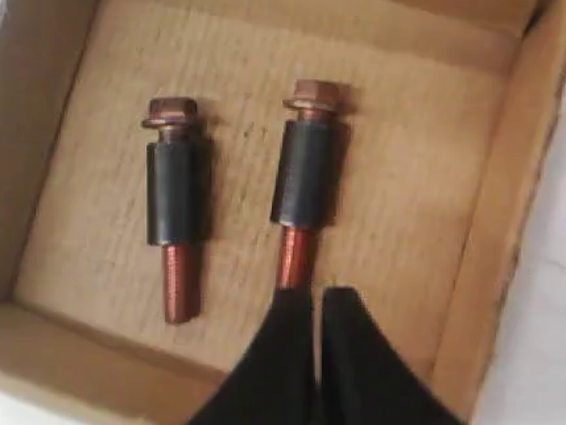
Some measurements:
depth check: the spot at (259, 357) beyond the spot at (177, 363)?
no
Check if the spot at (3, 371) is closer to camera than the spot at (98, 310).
yes
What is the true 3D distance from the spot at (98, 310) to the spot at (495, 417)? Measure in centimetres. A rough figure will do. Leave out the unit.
14
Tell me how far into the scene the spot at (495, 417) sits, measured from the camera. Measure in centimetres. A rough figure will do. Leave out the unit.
21
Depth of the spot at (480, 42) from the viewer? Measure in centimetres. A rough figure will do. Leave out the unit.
21
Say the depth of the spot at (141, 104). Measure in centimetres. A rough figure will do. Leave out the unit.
24
